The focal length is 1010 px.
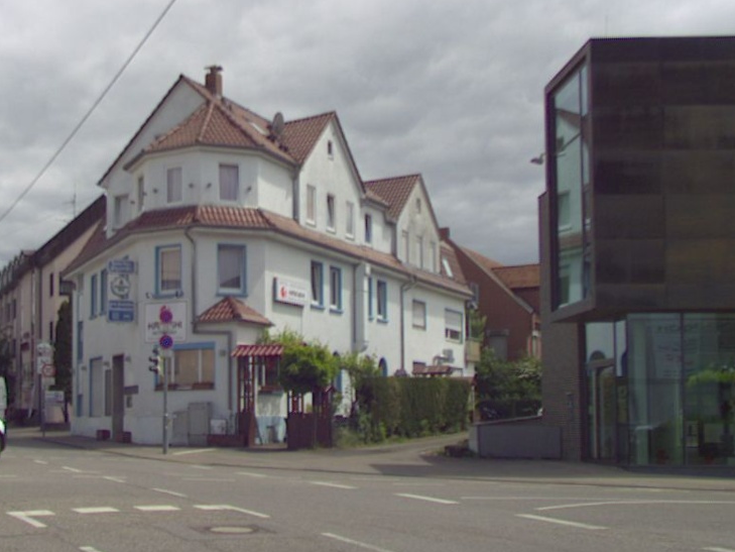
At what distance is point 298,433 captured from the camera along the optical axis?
31.6 m

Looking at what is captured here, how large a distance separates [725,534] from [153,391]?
25258 mm

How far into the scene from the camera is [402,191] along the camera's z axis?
49.3 m

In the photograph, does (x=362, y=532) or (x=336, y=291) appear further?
(x=336, y=291)

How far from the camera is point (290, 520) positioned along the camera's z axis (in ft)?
37.6

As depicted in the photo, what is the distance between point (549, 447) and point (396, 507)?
15.8 metres

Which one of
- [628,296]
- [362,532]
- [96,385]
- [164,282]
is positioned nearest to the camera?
[362,532]

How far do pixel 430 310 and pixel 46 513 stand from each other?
3967 centimetres

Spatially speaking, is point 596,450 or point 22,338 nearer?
point 596,450

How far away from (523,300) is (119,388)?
1566 inches

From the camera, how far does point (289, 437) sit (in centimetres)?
3570

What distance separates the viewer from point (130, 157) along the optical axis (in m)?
39.4

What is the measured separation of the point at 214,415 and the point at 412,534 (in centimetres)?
2337

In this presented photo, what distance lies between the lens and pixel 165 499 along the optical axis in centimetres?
1359

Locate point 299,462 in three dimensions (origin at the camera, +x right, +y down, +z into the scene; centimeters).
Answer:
(-179, 480, 2650)

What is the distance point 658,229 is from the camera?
80.5ft

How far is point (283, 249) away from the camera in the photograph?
36.6m

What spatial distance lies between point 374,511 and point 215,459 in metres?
15.2

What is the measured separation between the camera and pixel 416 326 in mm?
48940

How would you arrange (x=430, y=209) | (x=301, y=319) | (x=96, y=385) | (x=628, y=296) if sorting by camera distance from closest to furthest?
(x=628, y=296), (x=301, y=319), (x=96, y=385), (x=430, y=209)

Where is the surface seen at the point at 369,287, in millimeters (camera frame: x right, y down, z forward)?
(-19, 483, 43737)

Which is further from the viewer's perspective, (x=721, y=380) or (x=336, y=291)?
(x=721, y=380)

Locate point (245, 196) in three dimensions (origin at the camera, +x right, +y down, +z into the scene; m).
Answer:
(-4.34, -2.72, 35.51)
